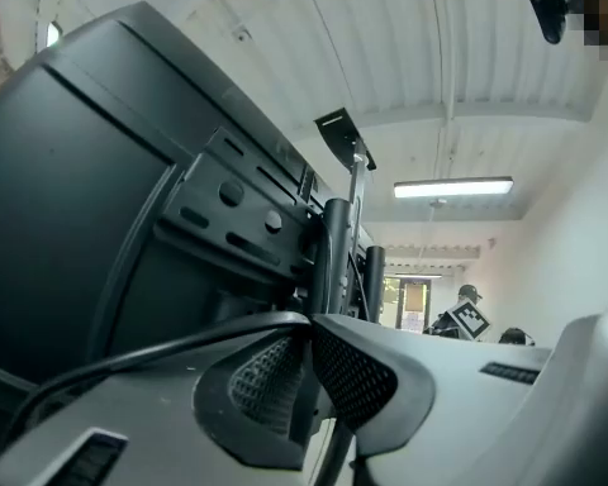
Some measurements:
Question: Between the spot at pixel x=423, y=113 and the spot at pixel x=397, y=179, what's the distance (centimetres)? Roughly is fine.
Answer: 109

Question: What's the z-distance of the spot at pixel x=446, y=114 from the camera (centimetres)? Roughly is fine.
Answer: 106

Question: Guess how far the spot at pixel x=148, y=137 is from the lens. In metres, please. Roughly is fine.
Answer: 0.18

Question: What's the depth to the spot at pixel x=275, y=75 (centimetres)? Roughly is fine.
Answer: 127

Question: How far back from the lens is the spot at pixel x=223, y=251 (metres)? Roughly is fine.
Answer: 0.19

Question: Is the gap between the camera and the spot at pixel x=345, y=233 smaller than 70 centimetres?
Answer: yes

